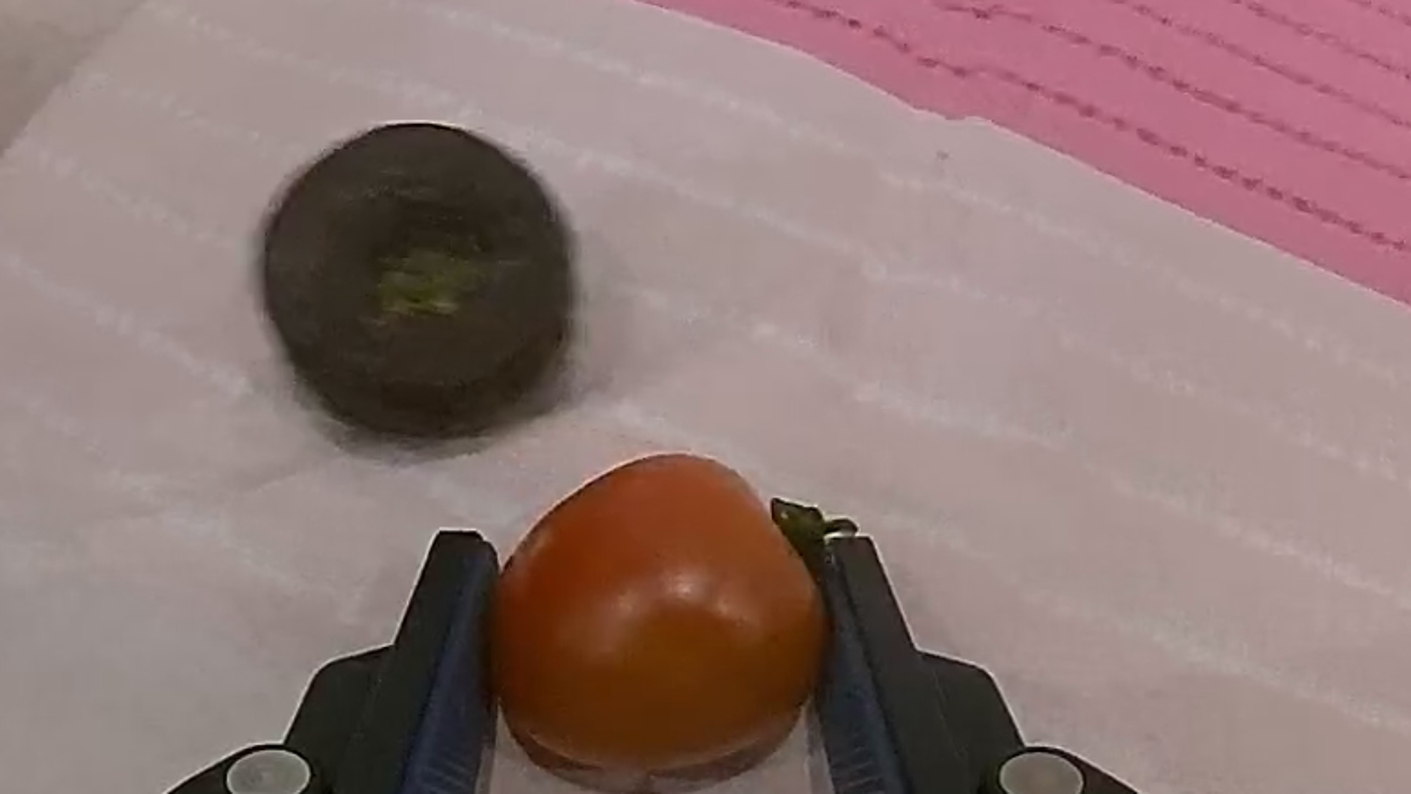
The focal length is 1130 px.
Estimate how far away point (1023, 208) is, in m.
0.173
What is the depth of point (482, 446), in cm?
14.4
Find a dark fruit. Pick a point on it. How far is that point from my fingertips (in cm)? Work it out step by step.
Where the fingertips would meet: at (656, 583), depth: about 12.9 cm
Dark fruit: at (416, 262), depth: about 13.4 cm
Forward = object depth - fingertip depth = 13.4 - 12.9 = 0.5 cm
Right of the fingertips: about -2.9 cm
Down from the fingertips: about -3.8 cm
Total distance = sqrt(forward^2 + right^2 + down^2) = sqrt(0.5^2 + (-2.9)^2 + (-3.8)^2) = 4.8 cm
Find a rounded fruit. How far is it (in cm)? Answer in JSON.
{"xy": [658, 622], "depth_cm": 10.3}
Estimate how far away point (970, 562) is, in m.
0.134
